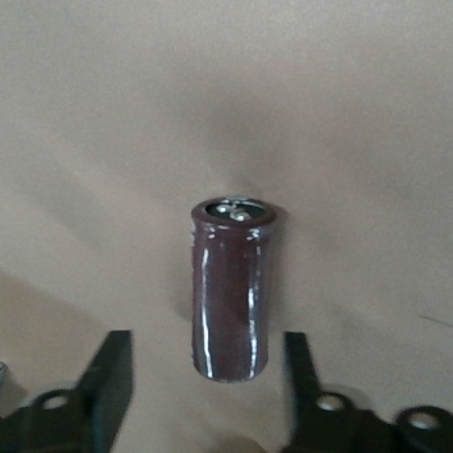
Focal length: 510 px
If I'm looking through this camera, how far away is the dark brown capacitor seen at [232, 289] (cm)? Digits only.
17.0
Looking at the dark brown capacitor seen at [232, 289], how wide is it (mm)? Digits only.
26
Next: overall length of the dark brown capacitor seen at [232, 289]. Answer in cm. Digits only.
6.4
